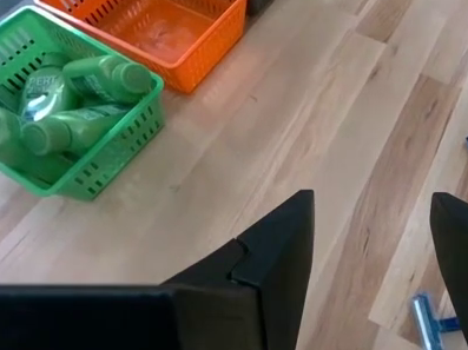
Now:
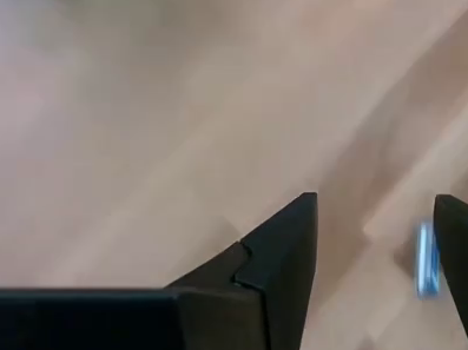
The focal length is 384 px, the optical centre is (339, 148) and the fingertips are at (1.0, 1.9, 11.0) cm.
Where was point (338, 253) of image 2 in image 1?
[356, 339]
